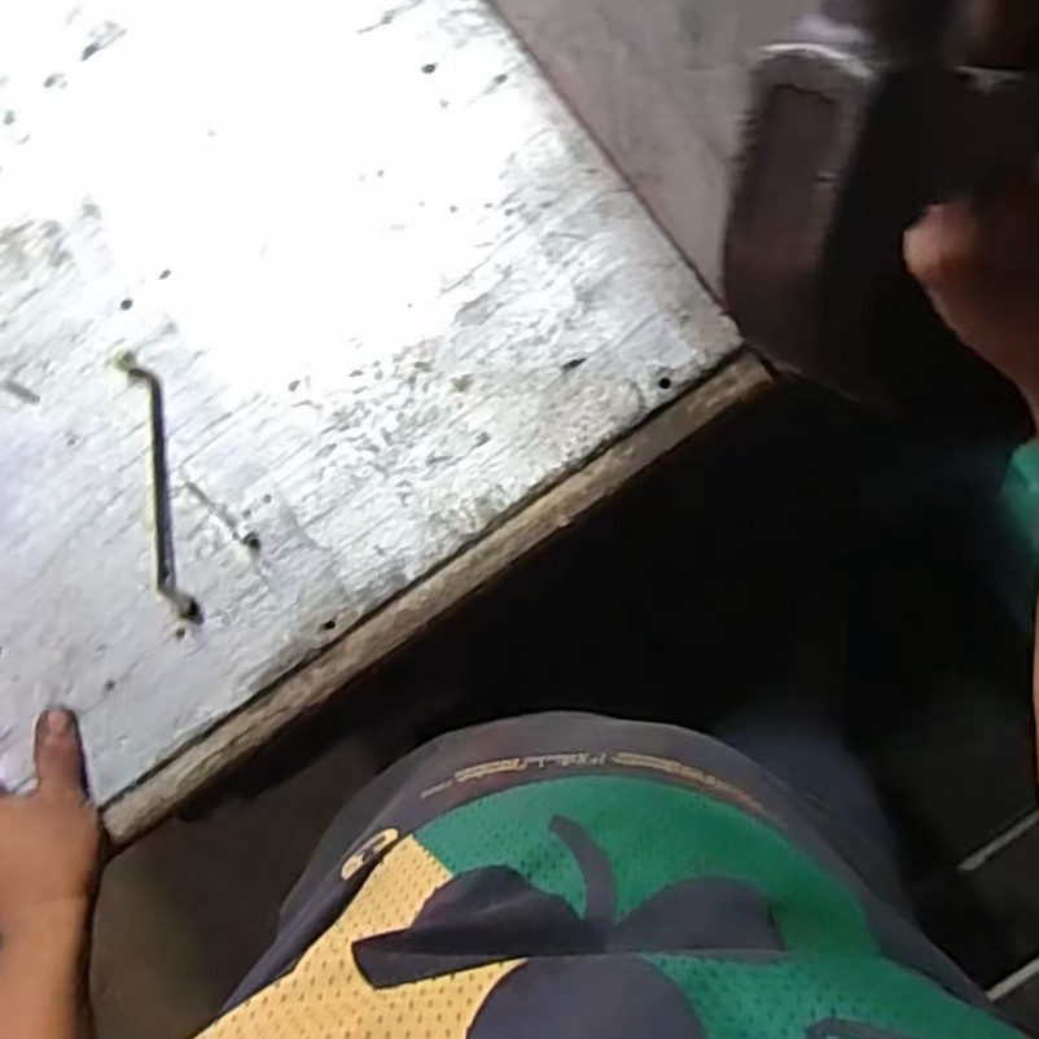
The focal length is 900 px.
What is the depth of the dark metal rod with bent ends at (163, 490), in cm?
62.1
